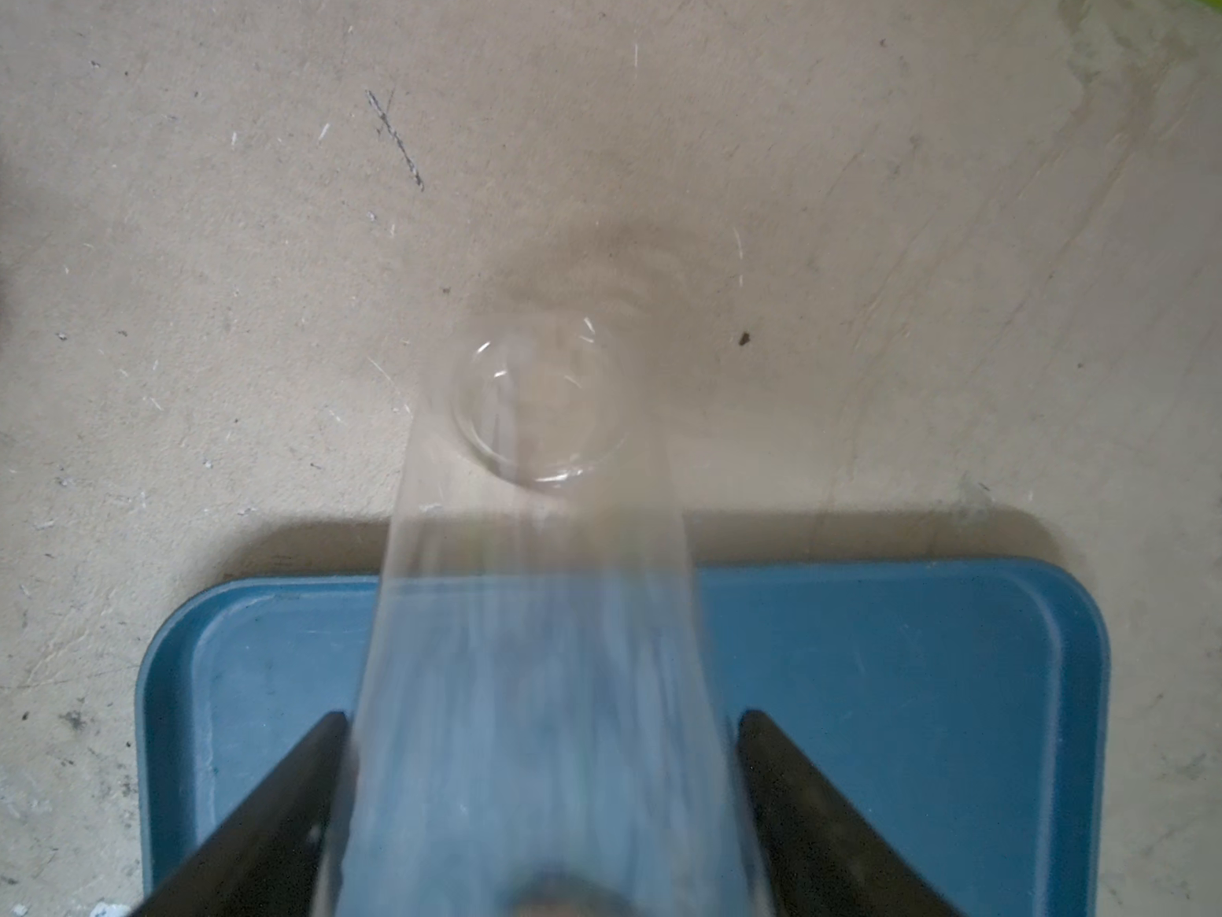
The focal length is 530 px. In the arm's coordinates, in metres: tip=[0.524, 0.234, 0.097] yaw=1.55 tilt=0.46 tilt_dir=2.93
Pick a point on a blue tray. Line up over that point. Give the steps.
Blue tray: pixel (930, 672)
Going straight down, the gripper lands at: (521, 606)
Gap right in the image ≈ 0.142 m
Gap up in the image ≈ -0.024 m
Image right, in the arm's axes = (cos(yaw), sin(yaw)) = (cos(1.55), sin(1.55)) = (0.021, 1.000)
Image up, in the arm's axes = (-sin(yaw), cos(yaw)) = (-1.000, 0.021)
Move = gap right × image right + gap up × image up = 0.142 × (0.021, 1.000) + (-0.024) × (-1.000, 0.021) = (0.027, 0.141) m
Target = tip + move = (0.524, 0.234) + (0.027, 0.141) = (0.551, 0.375) m
Distance to move = √(0.027² + 0.141²) = 0.144 m
Lined up before the move (within 0.02 m)? 0.144 ≥ 0.02, so no
